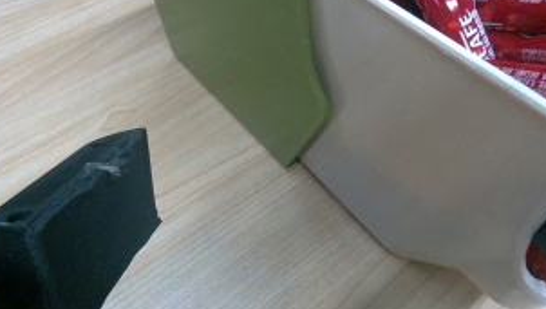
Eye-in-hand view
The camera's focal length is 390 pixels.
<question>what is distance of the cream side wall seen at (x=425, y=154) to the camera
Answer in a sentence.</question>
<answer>The distance from the camera to the cream side wall seen at (x=425, y=154) is 0.100 metres.</answer>
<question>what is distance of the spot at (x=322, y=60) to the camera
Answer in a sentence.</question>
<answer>The range from the camera to the spot at (x=322, y=60) is 0.132 metres.</answer>
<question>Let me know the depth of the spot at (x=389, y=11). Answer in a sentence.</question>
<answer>Measured from the camera, the spot at (x=389, y=11) is 0.086 metres away.</answer>
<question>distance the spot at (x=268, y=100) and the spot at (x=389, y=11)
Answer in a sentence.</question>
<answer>Between the spot at (x=268, y=100) and the spot at (x=389, y=11), the distance is 0.094 metres.</answer>
